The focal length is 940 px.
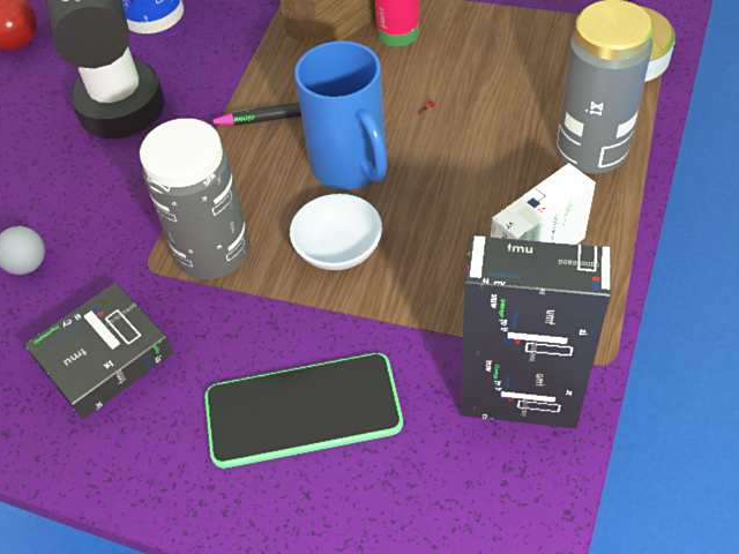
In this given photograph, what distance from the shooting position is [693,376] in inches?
58.95

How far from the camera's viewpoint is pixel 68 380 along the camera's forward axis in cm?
73.4

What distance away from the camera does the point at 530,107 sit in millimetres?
916

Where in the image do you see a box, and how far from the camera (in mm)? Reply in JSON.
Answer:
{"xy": [549, 210], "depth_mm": 745}

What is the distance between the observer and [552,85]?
0.932 meters

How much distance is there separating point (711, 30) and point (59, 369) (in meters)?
1.665

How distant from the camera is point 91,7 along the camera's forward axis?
0.811 m

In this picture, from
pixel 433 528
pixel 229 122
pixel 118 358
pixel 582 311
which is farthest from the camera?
pixel 229 122

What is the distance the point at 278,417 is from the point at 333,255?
0.533 feet

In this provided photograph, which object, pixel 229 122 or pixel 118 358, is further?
pixel 229 122

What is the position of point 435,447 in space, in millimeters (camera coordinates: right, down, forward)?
(50, 129, 712)

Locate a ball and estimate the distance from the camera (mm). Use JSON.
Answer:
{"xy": [19, 251], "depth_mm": 804}

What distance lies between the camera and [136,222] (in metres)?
0.863

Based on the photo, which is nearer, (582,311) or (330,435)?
(582,311)

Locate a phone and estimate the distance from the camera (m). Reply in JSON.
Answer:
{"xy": [301, 410], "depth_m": 0.728}

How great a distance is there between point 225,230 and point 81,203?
191mm

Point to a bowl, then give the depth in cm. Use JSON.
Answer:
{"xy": [336, 231], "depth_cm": 83.5}

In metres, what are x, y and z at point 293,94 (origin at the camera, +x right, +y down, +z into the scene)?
(-0.077, -0.185, 0.949)

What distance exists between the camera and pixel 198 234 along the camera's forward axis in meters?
0.761

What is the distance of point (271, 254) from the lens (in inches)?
32.65

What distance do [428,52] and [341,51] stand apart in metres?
0.173
